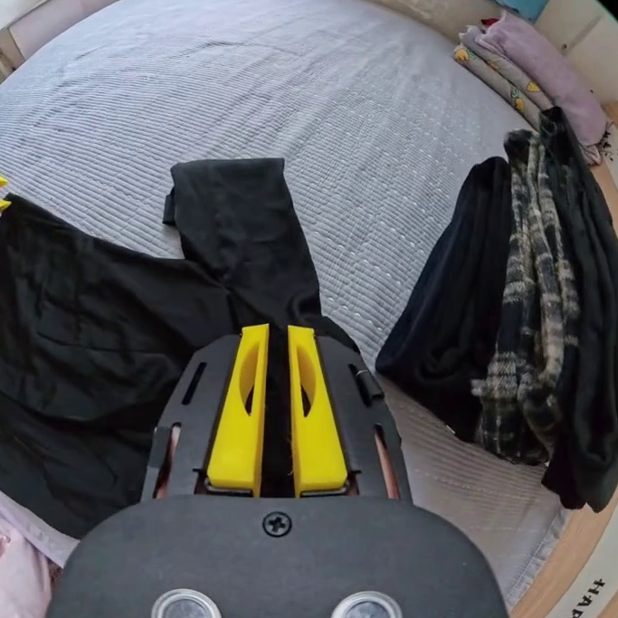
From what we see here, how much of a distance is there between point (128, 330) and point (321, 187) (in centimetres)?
34.5

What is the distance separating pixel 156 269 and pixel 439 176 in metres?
0.533

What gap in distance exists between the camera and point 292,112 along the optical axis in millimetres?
408

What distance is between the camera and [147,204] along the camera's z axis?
1.029 ft

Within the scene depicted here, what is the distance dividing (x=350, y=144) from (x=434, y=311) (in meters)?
0.334

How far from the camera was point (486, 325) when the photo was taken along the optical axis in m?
0.261

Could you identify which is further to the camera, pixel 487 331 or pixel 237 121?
pixel 237 121

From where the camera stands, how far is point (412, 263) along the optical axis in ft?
1.261

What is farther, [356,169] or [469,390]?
[356,169]

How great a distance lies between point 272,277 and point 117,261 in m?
0.211

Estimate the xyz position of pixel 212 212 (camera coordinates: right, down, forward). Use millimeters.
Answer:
(-128, -132, 313)

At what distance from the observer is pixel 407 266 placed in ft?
1.246

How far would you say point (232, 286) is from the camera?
0.961ft

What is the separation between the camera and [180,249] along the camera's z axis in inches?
12.28

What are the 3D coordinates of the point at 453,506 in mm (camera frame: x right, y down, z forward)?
(267, 336, 322)

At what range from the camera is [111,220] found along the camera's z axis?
0.297m

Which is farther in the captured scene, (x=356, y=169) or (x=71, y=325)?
(x=356, y=169)

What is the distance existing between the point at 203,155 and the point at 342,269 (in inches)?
11.42

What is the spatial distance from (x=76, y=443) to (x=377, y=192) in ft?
1.949

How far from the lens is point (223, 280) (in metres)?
0.293

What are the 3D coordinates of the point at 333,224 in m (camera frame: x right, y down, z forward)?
(0.037, -0.124, 0.365)
